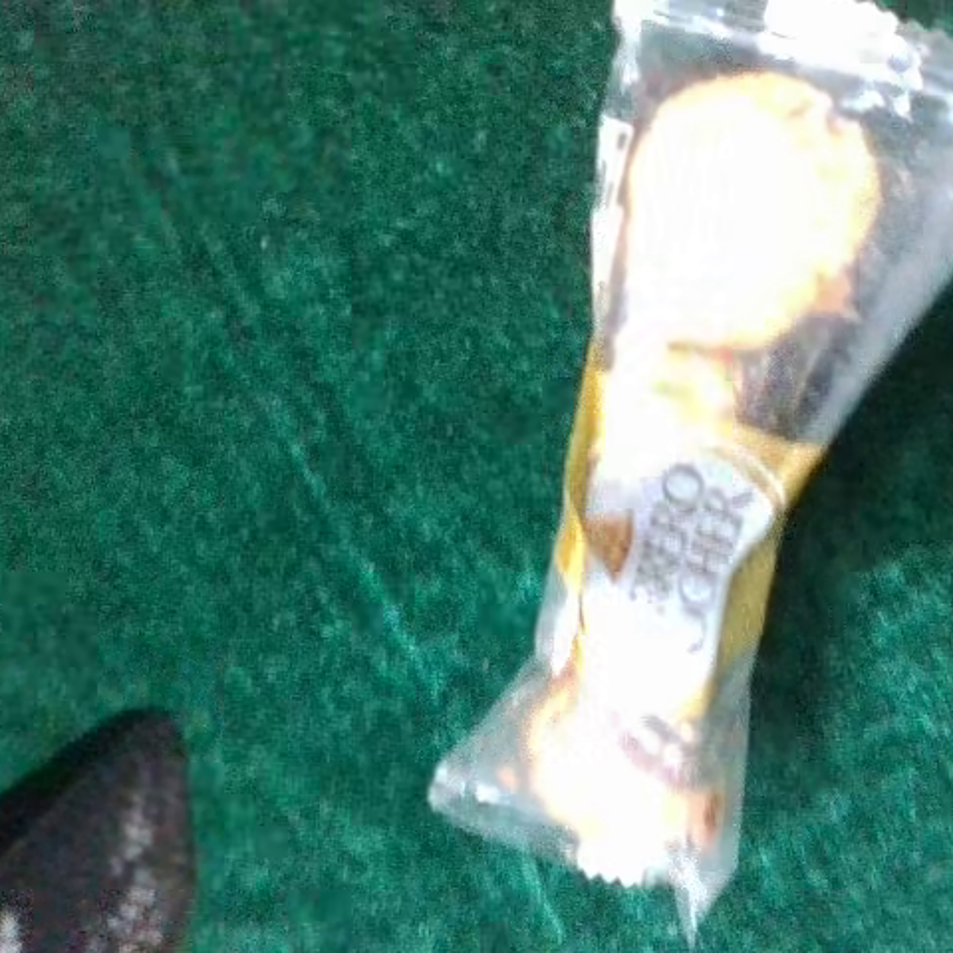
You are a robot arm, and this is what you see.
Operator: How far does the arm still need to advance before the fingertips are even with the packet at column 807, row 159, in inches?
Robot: Around 2.2 inches
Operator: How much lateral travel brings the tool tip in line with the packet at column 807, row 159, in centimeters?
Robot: 2.1 centimeters right
